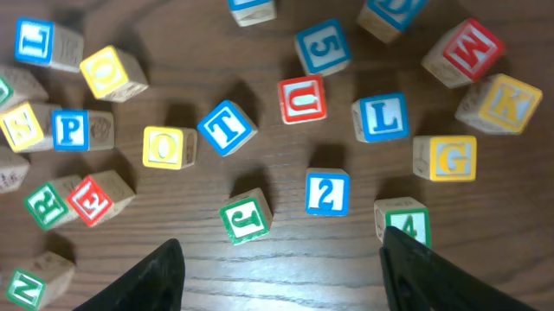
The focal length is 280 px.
further back: the spot at (225, 216) or the spot at (50, 89) = spot at (50, 89)
sensor-to-spot at (65, 131) distance (m) = 0.21
depth of the spot at (355, 206) (m) = 0.23
distance from camera to the spot at (525, 227) (m) = 0.22
camera-to-spot at (415, 109) distance (m) = 0.22
the spot at (525, 227) to the spot at (50, 89) straight line (m) = 0.41
